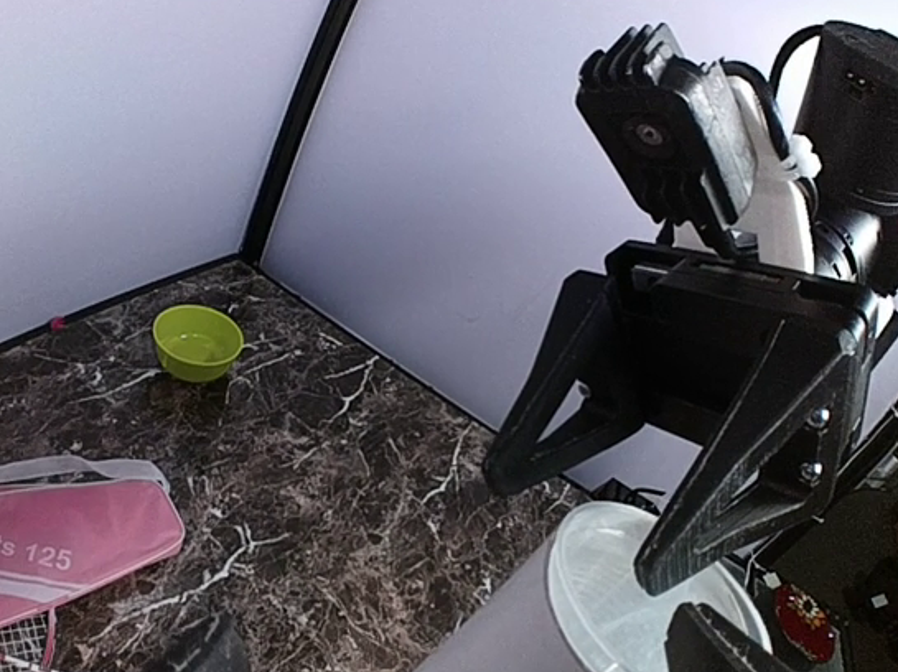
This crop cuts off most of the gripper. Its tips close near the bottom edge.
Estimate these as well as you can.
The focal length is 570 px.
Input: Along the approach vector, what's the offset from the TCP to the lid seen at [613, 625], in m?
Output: 0.013 m
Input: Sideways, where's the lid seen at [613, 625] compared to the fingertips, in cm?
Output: Right 3.4 cm
